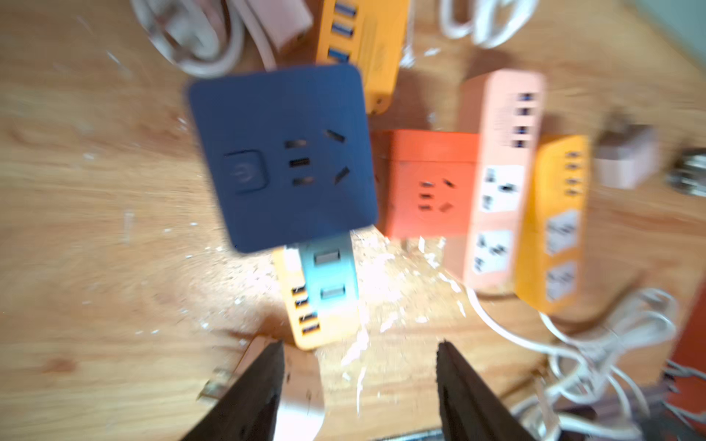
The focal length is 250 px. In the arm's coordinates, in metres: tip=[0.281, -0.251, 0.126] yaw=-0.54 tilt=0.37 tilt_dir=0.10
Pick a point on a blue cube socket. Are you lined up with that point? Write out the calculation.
Blue cube socket: at (283, 123)
Where the gripper would land: (336, 301)
Error right in the image ≈ -0.020 m
Error up in the image ≈ 0.080 m
Image right, in the arm's axes = (cos(yaw), sin(yaw)) = (cos(-0.54), sin(-0.54)) = (0.858, -0.514)
Image up, in the arm's axes = (-sin(yaw), cos(yaw)) = (0.514, 0.858)
Move = error right × image right + error up × image up = -0.020 × (0.858, -0.514) + 0.080 × (0.514, 0.858) = (0.024, 0.079) m
Target = tip + move = (0.281, -0.251) + (0.024, 0.079) = (0.305, -0.172) m
Distance to move = √(0.024² + 0.079²) = 0.083 m
Lined up (within 0.02 m)? 0.083 ≥ 0.02, so no
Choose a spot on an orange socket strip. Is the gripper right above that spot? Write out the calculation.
Orange socket strip: at (425, 162)
Where the gripper would land: (336, 301)
Error right in the image ≈ 0.061 m
Error up in the image ≈ 0.062 m
Image right, in the arm's axes = (cos(yaw), sin(yaw)) = (cos(-0.54), sin(-0.54)) = (0.858, -0.514)
Image up, in the arm's axes = (-sin(yaw), cos(yaw)) = (0.514, 0.858)
Move = error right × image right + error up × image up = 0.061 × (0.858, -0.514) + 0.062 × (0.514, 0.858) = (0.084, 0.022) m
Target = tip + move = (0.281, -0.251) + (0.084, 0.022) = (0.365, -0.229) m
Distance to move = √(0.084² + 0.022²) = 0.087 m
Lined up (within 0.02 m)? 0.087 ≥ 0.02, so no
